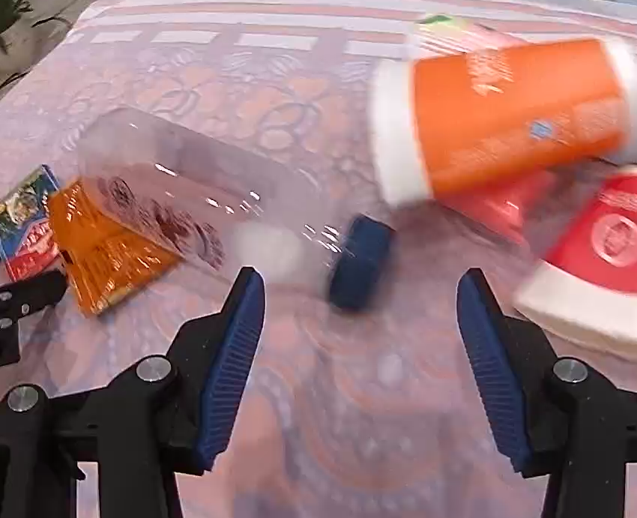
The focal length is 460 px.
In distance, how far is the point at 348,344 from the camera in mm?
199

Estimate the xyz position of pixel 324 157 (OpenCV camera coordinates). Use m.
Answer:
(0.003, -0.059, 0.265)

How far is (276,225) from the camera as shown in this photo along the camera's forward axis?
0.188m

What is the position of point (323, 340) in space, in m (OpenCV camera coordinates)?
(0.002, 0.036, 0.202)

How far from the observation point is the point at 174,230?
19.9 centimetres

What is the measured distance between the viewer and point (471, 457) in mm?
162

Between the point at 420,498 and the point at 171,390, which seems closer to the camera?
the point at 171,390

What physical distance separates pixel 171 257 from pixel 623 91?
225 millimetres

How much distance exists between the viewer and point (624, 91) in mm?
146

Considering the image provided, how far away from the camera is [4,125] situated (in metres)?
0.357

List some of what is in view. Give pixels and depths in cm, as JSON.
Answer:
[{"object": "flattened red-and-white cup", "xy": [628, 269], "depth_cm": 15.8}]

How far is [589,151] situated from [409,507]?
0.520 ft

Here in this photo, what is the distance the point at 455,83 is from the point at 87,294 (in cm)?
20.3

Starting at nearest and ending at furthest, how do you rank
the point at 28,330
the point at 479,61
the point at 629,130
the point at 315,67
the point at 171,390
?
the point at 171,390, the point at 629,130, the point at 479,61, the point at 28,330, the point at 315,67

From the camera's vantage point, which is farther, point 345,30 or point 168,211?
point 345,30

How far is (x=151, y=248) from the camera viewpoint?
9.08 inches

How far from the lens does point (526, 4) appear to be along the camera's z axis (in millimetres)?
329

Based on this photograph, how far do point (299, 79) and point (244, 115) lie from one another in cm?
4.9
